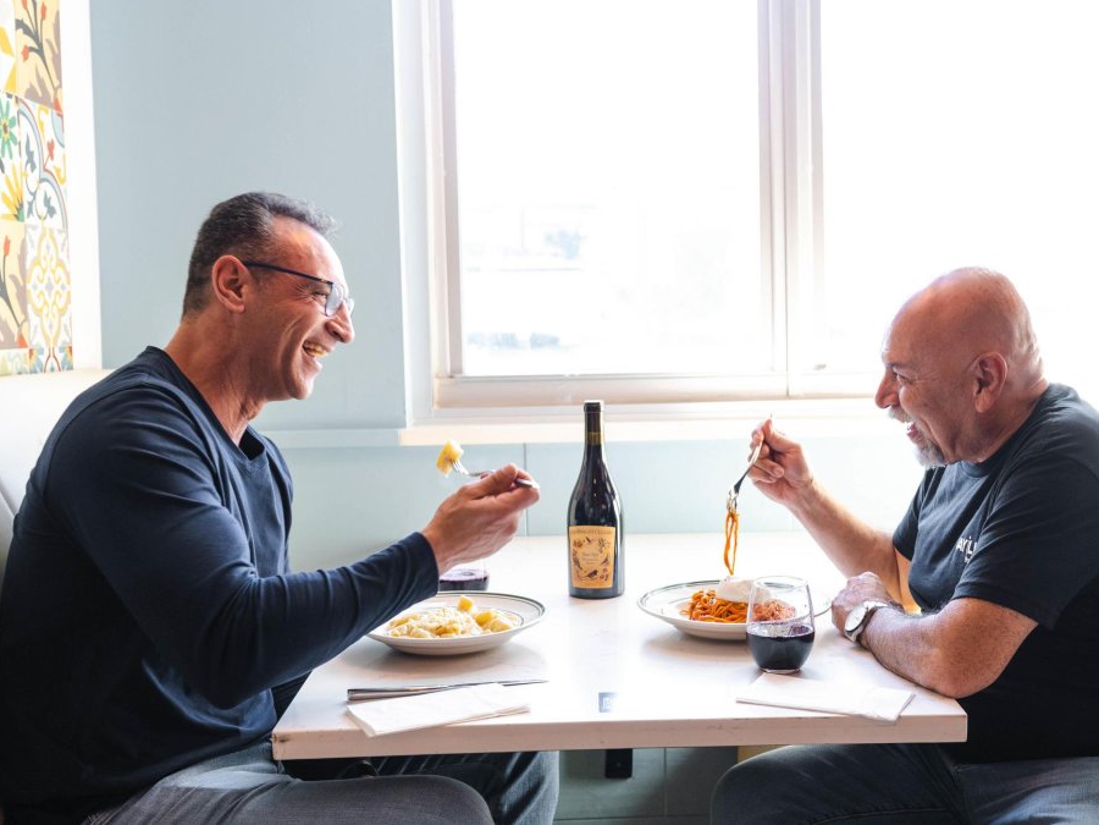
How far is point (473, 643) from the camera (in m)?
1.769
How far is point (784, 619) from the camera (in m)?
1.598
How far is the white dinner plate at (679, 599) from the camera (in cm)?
189.0
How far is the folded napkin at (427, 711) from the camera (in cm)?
148.5
